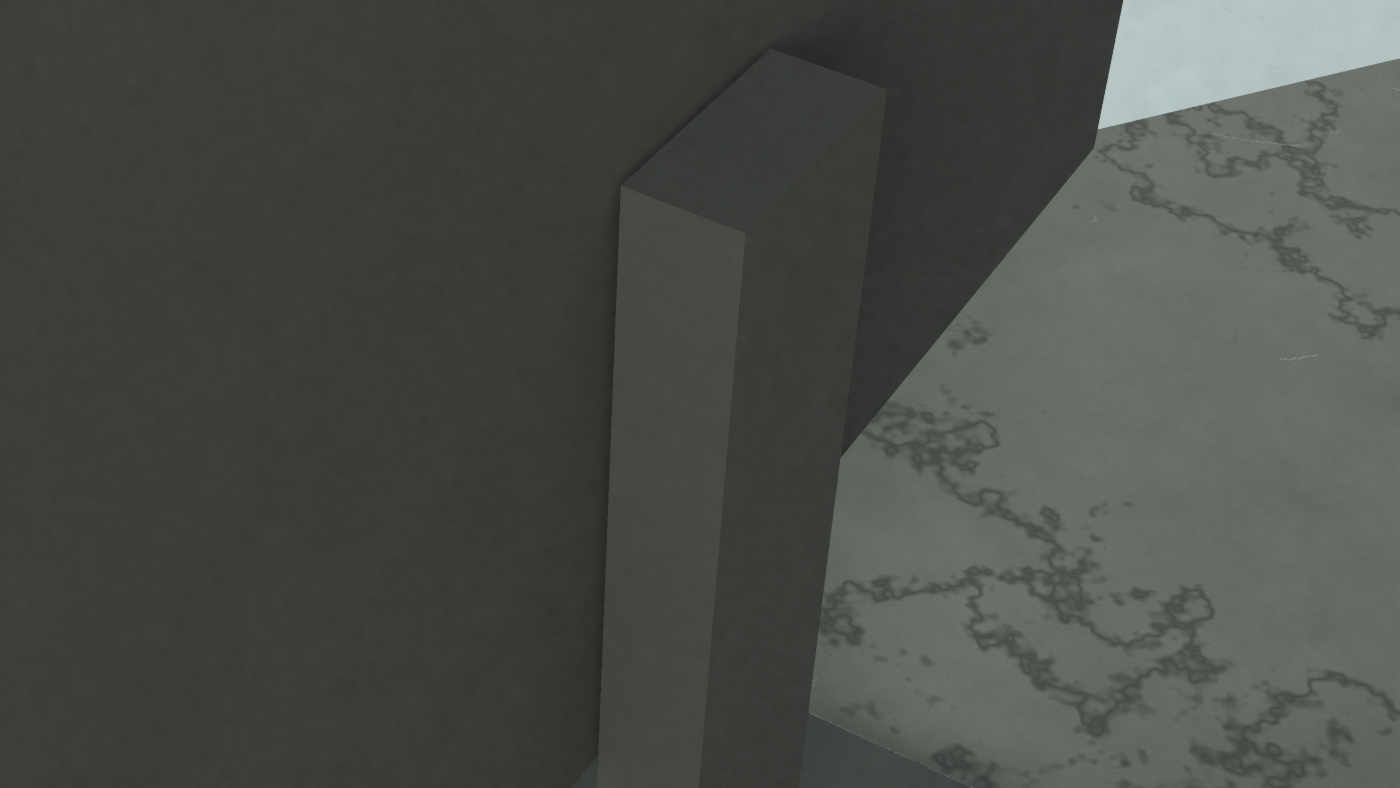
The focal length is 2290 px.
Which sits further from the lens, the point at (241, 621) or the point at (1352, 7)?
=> The point at (1352, 7).
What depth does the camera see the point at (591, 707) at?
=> ~489 millimeters.
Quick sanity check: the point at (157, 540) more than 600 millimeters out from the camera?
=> No.
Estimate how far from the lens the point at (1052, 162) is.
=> ~660 millimeters.
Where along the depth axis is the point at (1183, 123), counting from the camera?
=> ~942 millimeters.
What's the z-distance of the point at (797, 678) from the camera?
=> ~523 millimeters.
